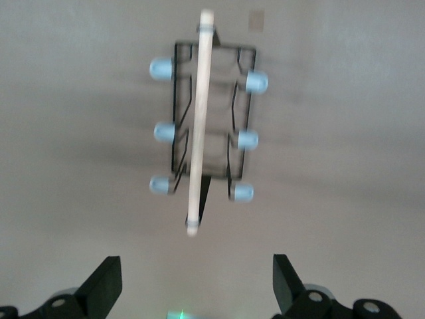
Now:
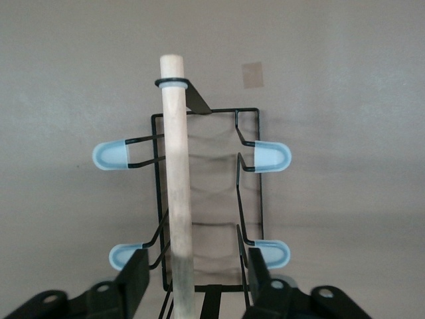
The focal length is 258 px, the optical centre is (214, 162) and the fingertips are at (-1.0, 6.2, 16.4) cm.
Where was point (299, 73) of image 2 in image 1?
[291, 24]
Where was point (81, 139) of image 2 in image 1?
[117, 54]
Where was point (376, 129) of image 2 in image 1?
[338, 77]
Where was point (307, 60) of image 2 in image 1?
[299, 15]
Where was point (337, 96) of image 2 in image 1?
[315, 47]
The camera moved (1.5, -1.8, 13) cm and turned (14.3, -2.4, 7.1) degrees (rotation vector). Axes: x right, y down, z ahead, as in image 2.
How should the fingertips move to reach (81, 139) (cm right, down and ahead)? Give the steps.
Match in image 1: (117, 54)
Lens distortion: small
Without the rotation = (117, 54) rotated by (-14.3, 2.4, -7.1) degrees = (127, 136)
Shift in x = 127 − 81 = 46 px
Pixels from centre = 127 − 214 = -87 px
Depth = (focal length × move right − pixels from centre × move ahead) / shift = (258 × 1.5 − (-87) × 13) / 46 = (387 − (-1131)) / 46 = 1518 / 46 = 33.0 cm
Right of the camera ≈ -17.2 cm
Down from the camera ≈ -3.0 cm
Offset = (right, down, depth) − fingertips = (-17.2, -3.0, 33.0) − (-1.0, 6.2, 16.4) = (-16.2, -9.2, 16.6) cm
Between the fingers? no
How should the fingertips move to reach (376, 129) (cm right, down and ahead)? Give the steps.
Match in image 1: (338, 77)
Lens distortion: small
Without the rotation = (338, 77) rotated by (-14.3, 2.4, -7.1) degrees = (337, 129)
Shift in x = 337 − 376 = -39 px
Pixels from centre = 337 − 214 = 123 px
Depth = (focal length × move right − pixels from centre × move ahead) / shift = (258 × 1.5 − 123 × 13) / (-39) = (387 − 1599) / (-39) = -1212 / (-39) = 31.1 cm
Right of the camera ≈ 19.8 cm
Down from the camera ≈ -4.0 cm
Offset = (right, down, depth) − fingertips = (19.8, -4.0, 31.1) − (-1.0, 6.2, 16.4) = (20.8, -10.2, 14.7) cm
Between the fingers? no
